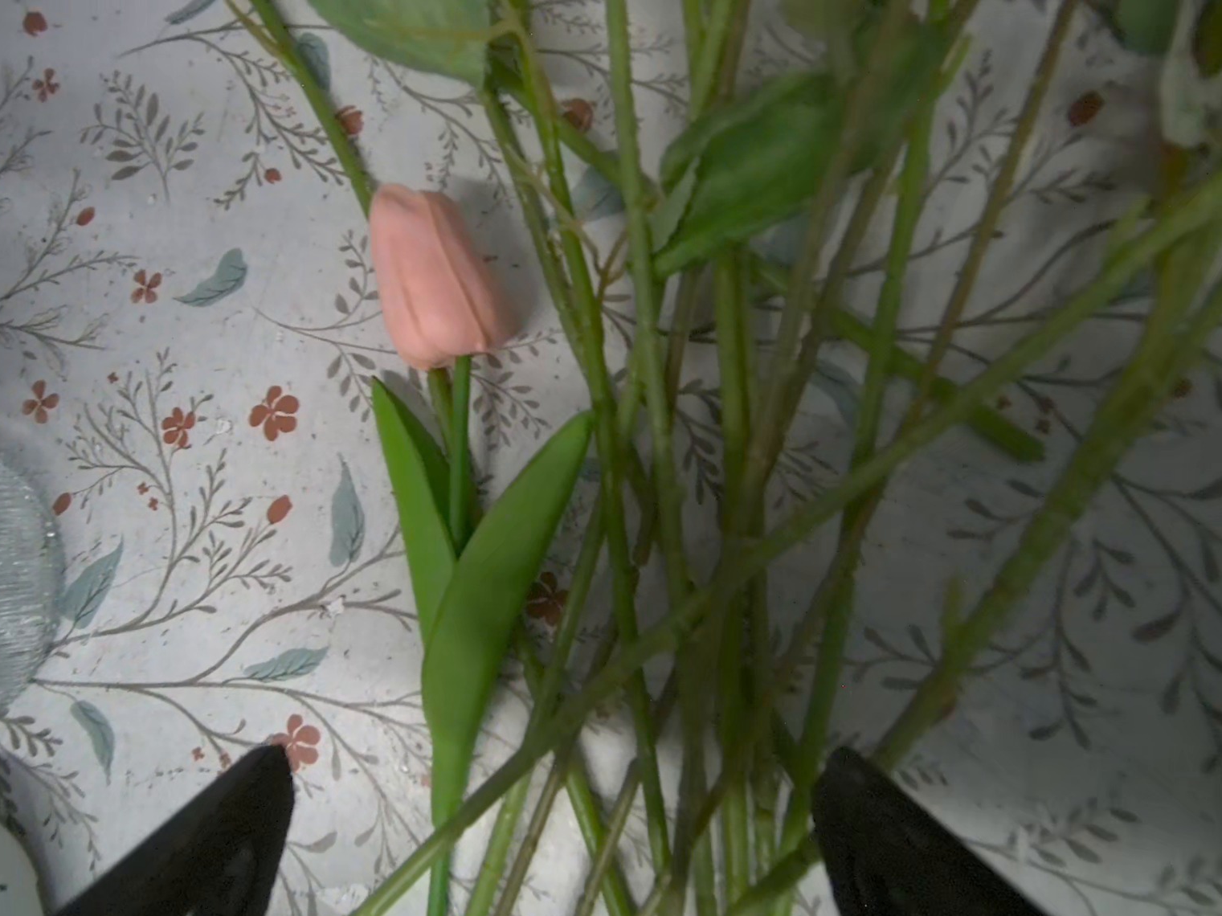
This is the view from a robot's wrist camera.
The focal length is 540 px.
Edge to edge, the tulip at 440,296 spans 3 cm.
